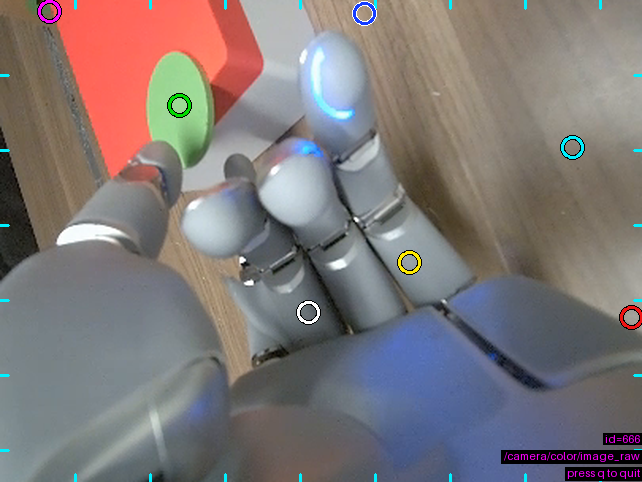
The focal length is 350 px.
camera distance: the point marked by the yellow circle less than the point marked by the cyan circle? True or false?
true
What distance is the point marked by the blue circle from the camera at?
It's about 18.2 cm away.
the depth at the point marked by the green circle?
The point marked by the green circle sits about 14.7 cm away.
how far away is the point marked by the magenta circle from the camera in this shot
Somewhere near 29.8 cm.
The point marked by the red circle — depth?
14.7 cm.
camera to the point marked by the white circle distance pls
About 9.9 cm.
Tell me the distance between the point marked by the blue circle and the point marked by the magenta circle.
Around 30.2 cm.
